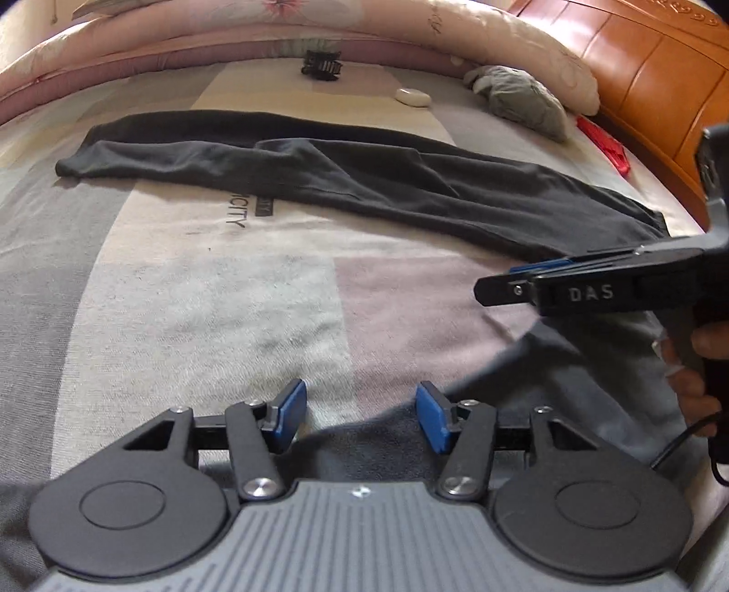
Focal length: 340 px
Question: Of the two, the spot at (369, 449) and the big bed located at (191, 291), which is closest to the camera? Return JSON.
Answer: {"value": "spot at (369, 449)"}

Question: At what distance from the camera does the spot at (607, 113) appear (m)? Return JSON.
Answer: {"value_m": 0.729}

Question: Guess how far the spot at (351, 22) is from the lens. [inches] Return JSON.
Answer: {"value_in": 20.4}

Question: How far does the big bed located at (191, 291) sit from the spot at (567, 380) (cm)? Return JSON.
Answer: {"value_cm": 23.9}

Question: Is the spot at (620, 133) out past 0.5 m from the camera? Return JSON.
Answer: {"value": true}

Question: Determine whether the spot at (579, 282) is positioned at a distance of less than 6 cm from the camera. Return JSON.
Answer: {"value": false}

